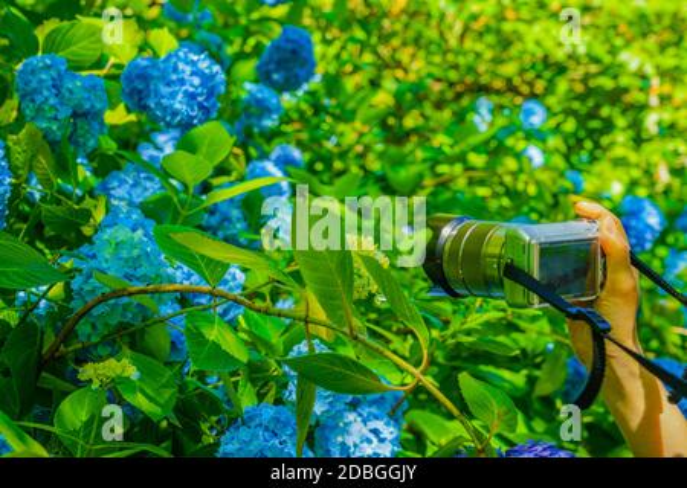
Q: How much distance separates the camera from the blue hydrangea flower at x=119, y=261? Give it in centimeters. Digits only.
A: 128.2
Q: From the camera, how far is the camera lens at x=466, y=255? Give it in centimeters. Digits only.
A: 126.9
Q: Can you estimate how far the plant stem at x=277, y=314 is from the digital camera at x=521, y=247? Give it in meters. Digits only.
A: 0.179
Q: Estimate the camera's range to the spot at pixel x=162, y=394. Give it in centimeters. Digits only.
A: 121.9
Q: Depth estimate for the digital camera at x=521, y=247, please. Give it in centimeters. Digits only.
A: 119.9
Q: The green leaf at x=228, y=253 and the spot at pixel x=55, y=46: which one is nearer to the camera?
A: green leaf at x=228, y=253
